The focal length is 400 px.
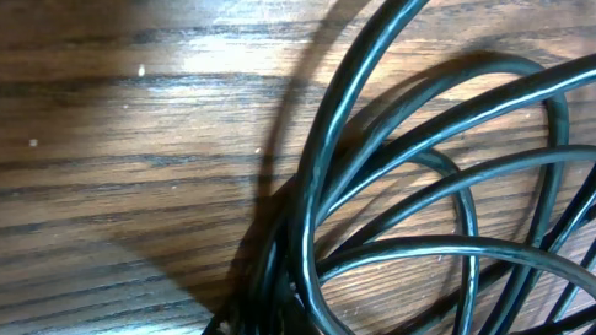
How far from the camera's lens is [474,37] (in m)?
0.090

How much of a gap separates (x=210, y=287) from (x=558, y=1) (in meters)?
0.104

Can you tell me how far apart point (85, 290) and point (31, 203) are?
0.022 metres

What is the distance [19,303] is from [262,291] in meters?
0.047

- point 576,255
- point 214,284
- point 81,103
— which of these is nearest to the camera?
point 81,103

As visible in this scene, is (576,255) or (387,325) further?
(576,255)

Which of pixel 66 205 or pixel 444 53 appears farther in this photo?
pixel 444 53

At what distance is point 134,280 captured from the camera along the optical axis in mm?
77

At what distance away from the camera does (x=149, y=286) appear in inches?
3.14

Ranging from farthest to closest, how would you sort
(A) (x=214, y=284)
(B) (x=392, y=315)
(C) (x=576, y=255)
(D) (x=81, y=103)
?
(C) (x=576, y=255) → (B) (x=392, y=315) → (A) (x=214, y=284) → (D) (x=81, y=103)

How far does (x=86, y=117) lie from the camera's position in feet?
0.194

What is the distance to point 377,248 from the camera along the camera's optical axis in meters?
0.096

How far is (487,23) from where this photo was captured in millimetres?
90

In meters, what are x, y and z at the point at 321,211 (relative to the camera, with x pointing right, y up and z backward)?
(0.005, -0.009, -0.084)

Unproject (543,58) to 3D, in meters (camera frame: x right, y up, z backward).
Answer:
(0.061, 0.027, -0.105)

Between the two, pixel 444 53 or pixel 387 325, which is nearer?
pixel 444 53

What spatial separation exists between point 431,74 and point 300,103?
0.105 feet

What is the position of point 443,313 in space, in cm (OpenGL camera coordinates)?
(5.1, -5.2, -14.5)

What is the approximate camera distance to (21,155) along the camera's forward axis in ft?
0.187

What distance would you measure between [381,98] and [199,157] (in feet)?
0.131

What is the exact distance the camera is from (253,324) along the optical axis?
9.1 cm

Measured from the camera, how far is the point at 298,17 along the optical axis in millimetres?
68

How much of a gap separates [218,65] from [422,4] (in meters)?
0.038
